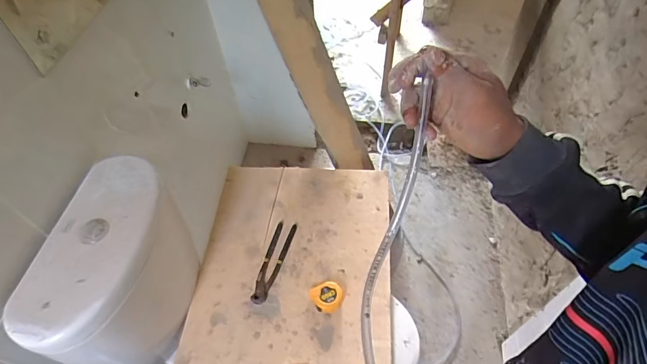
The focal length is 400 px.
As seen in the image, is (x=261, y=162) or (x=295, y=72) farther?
(x=261, y=162)

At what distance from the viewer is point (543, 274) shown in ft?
3.511

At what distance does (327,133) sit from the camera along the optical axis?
1296 mm

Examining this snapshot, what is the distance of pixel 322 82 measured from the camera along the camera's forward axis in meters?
1.186

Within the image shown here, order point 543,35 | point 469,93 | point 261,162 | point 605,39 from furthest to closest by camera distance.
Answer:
point 261,162 → point 543,35 → point 605,39 → point 469,93

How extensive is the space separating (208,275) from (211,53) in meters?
0.860

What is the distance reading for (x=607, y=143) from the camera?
83.5 centimetres

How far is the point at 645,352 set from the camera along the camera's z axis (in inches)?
10.00

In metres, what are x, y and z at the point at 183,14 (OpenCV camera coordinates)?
(-0.454, -0.543, 1.312)

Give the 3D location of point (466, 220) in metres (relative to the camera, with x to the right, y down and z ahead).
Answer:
(0.563, 0.150, 1.587)

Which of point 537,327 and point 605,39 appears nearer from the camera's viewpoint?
point 605,39

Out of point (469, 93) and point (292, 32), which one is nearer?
point (469, 93)

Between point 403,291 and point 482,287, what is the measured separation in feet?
0.906

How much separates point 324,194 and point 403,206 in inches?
29.44

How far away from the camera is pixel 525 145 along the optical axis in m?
0.357

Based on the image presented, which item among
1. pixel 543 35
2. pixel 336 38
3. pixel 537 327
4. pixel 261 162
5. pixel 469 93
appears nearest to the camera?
pixel 469 93

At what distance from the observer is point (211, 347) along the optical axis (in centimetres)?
89.6

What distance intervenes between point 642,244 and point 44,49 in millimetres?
2784

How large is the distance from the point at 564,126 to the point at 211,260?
0.962m

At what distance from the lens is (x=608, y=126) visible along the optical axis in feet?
2.727

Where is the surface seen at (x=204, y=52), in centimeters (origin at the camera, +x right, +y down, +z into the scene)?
(-43.7, -47.8, 148.7)

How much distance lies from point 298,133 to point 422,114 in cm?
148.1

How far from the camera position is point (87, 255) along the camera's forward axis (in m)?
0.689
